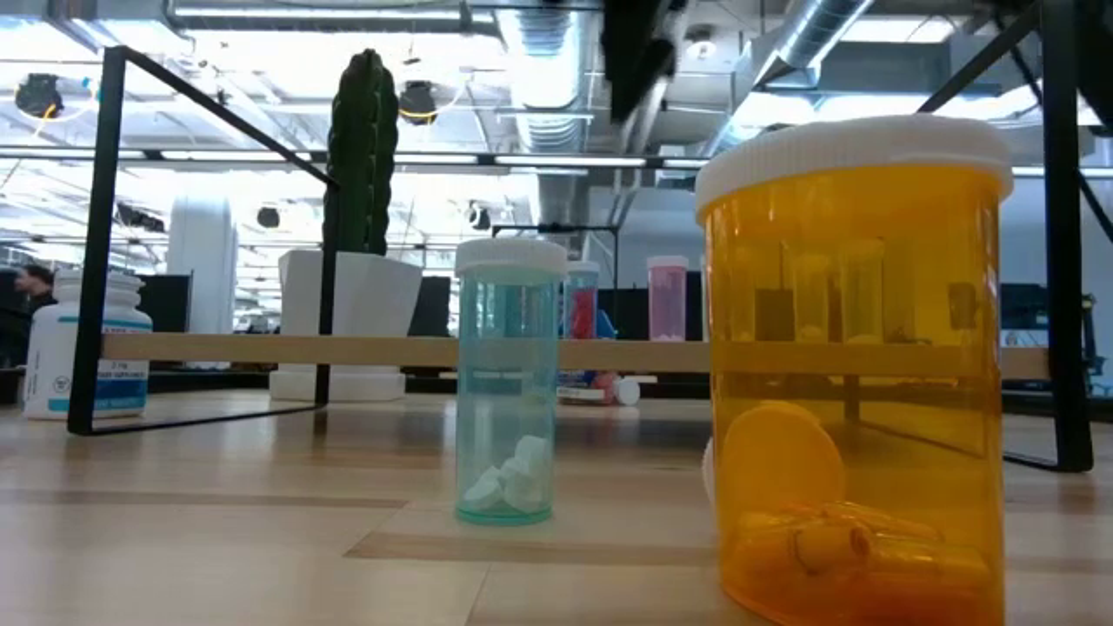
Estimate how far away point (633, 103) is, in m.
0.41
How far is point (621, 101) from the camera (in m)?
0.41
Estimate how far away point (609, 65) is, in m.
0.36
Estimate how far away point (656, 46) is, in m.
0.42
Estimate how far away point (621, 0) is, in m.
0.35
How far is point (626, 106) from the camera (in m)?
0.41
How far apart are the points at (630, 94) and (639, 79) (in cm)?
1.5
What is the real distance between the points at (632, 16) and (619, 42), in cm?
1.7
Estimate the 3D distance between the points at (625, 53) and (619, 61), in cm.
0.6
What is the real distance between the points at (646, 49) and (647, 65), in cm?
1.4
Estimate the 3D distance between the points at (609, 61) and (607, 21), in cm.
2.4
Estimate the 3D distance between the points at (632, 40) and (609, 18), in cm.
2.0
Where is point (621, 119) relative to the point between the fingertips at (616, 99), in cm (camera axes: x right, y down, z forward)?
0.6, 0.6, 2.2
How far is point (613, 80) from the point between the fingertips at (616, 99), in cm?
2.6
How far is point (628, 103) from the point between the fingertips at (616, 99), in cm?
2.6
